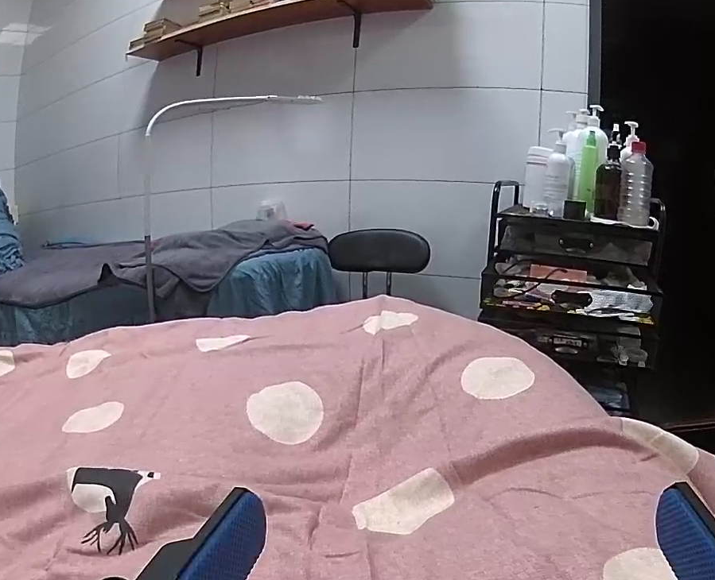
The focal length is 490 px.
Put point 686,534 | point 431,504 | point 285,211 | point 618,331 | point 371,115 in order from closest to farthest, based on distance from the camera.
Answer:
point 686,534
point 431,504
point 618,331
point 371,115
point 285,211

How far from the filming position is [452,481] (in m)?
0.29

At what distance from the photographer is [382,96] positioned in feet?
4.91

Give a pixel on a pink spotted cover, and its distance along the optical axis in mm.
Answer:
(332, 469), 368 mm

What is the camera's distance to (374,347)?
48.8 centimetres

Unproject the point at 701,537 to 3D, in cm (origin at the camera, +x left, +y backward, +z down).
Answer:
(-6.7, -7.0, 4.9)

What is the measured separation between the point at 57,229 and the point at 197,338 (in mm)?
2318

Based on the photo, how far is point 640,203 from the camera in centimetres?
86.5

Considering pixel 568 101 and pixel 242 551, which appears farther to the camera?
pixel 568 101

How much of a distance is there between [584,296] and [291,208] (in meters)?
1.16

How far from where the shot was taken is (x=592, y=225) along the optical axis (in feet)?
2.89

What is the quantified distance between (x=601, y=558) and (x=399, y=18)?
160.4 centimetres

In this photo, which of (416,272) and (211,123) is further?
(211,123)

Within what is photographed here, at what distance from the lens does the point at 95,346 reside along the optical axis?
609 millimetres

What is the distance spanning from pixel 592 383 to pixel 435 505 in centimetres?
74.6

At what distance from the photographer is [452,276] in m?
1.52

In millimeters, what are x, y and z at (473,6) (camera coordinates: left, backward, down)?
(-309, -1320, -901)

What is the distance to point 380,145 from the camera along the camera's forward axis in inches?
60.32
